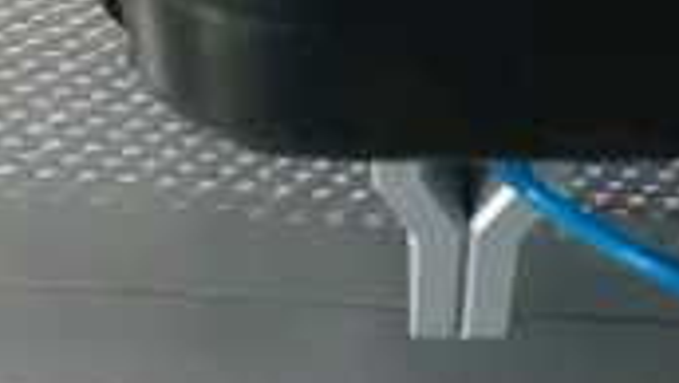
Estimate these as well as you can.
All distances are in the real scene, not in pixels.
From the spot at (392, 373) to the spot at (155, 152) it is 17.9 cm.
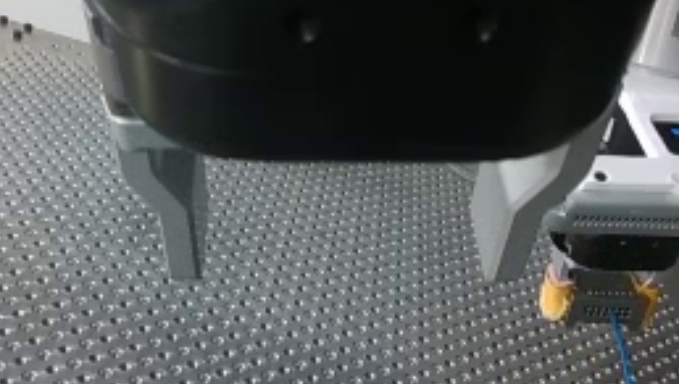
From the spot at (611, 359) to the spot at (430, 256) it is 17.2 cm.
